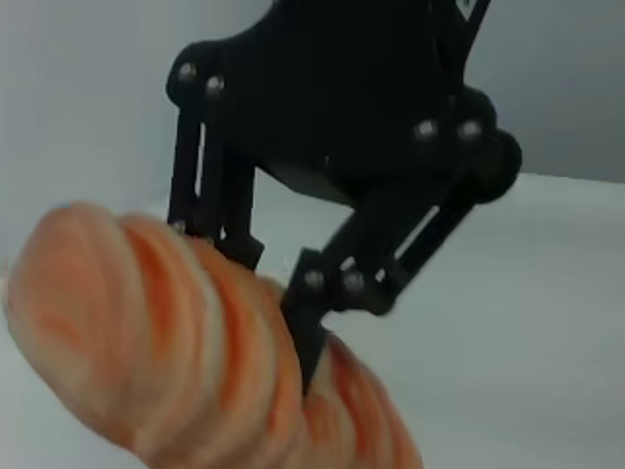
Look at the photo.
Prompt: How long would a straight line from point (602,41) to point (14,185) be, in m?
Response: About 0.447 m apart.

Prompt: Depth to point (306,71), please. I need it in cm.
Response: I'd say 24.0 cm.

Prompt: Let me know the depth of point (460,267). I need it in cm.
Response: I'd say 69.0 cm.

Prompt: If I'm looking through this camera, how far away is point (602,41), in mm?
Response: It's roughly 889 mm from the lens.

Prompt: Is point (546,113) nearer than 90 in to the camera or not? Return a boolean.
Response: True

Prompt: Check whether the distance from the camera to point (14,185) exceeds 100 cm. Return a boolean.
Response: False

